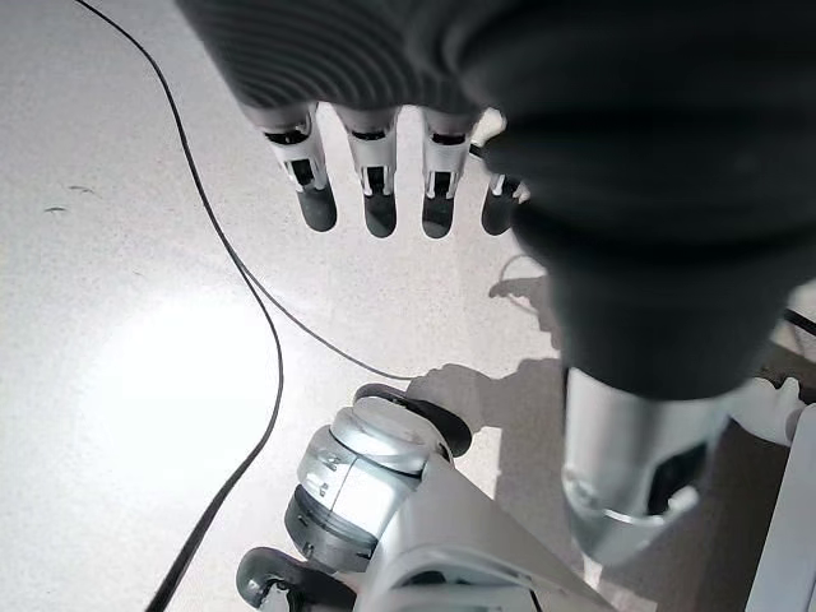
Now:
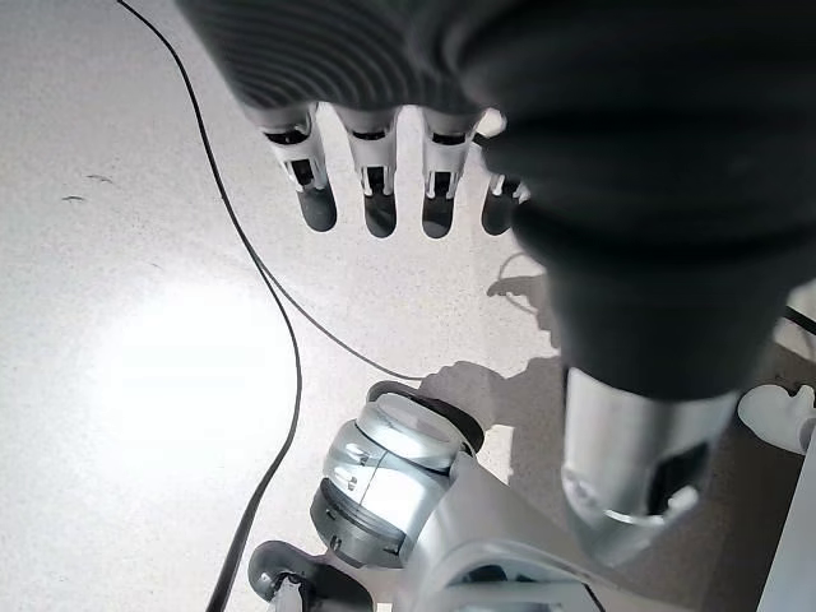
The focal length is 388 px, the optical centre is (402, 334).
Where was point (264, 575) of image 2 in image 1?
[252, 582]
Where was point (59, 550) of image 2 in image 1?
[46, 561]
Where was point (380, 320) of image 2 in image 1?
[365, 323]
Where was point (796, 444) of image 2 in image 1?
[782, 435]
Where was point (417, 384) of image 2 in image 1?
[405, 386]
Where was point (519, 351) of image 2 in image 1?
[510, 352]
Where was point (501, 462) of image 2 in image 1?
[489, 462]
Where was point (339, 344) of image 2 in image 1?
[324, 348]
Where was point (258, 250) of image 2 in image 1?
[241, 256]
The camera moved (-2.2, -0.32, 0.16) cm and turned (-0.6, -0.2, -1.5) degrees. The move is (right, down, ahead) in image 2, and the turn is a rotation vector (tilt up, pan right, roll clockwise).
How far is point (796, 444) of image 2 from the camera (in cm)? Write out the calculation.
Same point in image 1: (782, 435)
Lens distortion: small
Corrected for the turn = (782, 435) rotated by (0.6, 0.2, 1.5) degrees = (781, 441)
Parallax in x = 781 - 796 = -15 px
Pixels from centre = 781 - 402 = 379 px
Depth = (focal length * move right - pixels from centre * move ahead) / parallax = (388 * (-2.2) - 379 * 0.16) / (-15) = (-853.6 - 60.64) / (-15) = -914.24 / (-15) = 60.9 cm
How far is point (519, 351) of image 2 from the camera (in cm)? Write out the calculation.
Same point in image 1: (510, 352)
Lens distortion: small
Corrected for the turn = (510, 352) rotated by (0.6, 0.2, 1.5) degrees = (511, 351)
Parallax in x = 511 - 519 = -8 px, too small to triangulate
Depth ~ 65.3 cm
